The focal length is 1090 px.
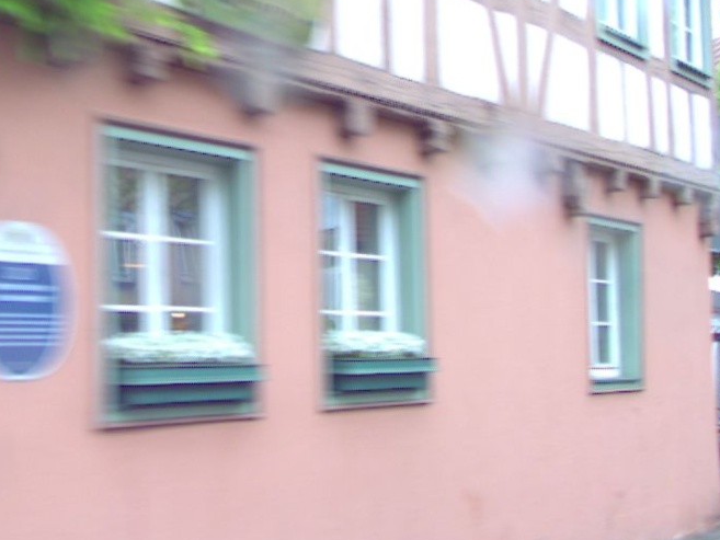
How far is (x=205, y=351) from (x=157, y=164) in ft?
3.04

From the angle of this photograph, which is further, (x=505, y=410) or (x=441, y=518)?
(x=505, y=410)

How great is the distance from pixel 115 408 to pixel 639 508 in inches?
231

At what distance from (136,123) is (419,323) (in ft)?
8.41

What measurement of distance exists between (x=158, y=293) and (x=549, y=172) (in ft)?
13.0

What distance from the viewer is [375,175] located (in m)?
6.57

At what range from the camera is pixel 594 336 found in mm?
8832

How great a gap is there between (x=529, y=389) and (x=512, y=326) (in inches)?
18.8

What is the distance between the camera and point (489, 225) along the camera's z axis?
7623 mm

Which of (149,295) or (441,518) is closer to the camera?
(149,295)

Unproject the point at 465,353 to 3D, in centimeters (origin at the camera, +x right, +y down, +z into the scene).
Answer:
(63, 51, 726)

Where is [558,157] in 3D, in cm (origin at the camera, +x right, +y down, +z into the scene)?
(131, -74, 825)

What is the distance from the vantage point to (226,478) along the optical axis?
17.4 feet

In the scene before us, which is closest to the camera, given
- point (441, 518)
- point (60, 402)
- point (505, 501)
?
point (60, 402)

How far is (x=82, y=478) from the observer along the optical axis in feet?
14.9

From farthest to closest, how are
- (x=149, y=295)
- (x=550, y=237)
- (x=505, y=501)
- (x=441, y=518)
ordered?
(x=550, y=237) → (x=505, y=501) → (x=441, y=518) → (x=149, y=295)

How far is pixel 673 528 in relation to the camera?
32.9ft

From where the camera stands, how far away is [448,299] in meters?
7.11

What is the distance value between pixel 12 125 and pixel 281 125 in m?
1.77

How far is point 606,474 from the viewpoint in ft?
29.2

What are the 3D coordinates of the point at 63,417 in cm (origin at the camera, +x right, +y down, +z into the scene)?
(-124, 60, 446)

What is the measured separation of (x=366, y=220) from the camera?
23.0ft

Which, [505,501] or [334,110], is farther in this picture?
[505,501]
